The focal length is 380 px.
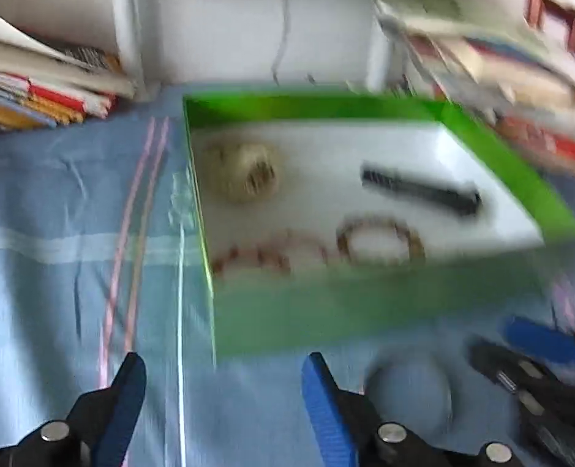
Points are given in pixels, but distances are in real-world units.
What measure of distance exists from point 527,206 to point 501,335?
119 millimetres

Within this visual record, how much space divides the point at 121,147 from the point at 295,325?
0.277 meters

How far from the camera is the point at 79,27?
0.432m

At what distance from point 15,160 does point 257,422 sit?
14.56 inches

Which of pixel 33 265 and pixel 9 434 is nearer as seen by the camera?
pixel 9 434

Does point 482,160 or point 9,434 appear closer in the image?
point 9,434

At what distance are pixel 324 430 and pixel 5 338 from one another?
0.214 m

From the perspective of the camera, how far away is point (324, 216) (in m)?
0.303

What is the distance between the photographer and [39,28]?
0.412m

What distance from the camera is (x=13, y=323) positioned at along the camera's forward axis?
192 millimetres

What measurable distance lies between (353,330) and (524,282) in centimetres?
14.3

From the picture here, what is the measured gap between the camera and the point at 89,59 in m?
0.405

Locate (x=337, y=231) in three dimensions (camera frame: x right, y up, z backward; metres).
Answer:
(0.039, 0.002, -0.292)

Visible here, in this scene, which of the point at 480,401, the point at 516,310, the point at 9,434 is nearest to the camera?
the point at 9,434

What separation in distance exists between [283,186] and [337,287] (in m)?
0.171

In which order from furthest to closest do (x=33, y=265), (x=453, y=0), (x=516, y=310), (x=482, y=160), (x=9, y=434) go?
(x=453, y=0), (x=482, y=160), (x=516, y=310), (x=33, y=265), (x=9, y=434)

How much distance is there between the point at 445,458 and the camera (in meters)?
0.069

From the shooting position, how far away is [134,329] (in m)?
0.211

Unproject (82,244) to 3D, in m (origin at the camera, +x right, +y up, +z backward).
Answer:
(-0.155, -0.006, -0.257)

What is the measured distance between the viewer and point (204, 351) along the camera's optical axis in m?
0.207

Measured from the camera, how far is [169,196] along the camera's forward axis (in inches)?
12.04

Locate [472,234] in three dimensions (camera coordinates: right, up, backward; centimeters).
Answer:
(16.7, 0.2, -30.9)
